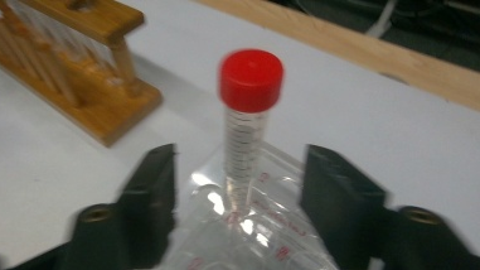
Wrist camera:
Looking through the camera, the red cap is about 8 centimeters away.
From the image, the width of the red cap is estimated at 2 centimeters.
